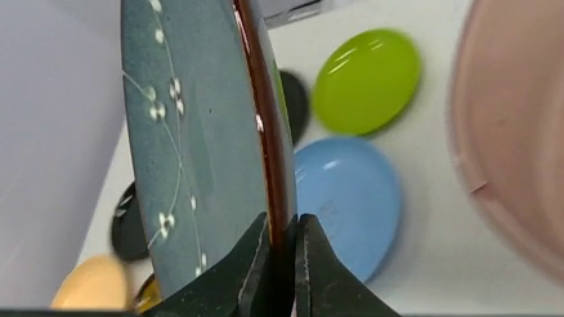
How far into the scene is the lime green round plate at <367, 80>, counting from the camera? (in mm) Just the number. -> 632
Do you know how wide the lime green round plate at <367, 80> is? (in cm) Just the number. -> 14.6
